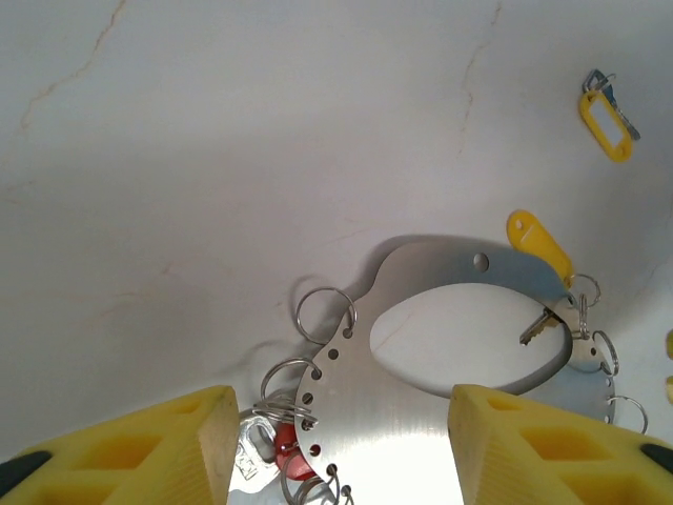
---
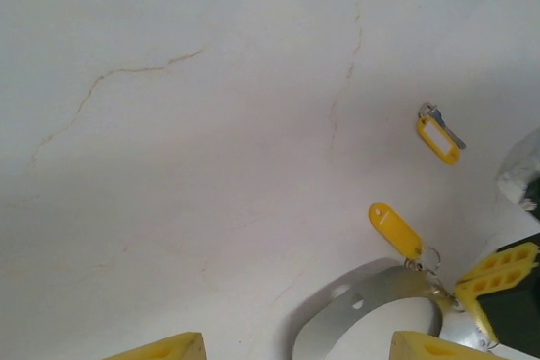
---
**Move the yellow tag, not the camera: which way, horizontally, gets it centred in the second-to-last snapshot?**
Left.

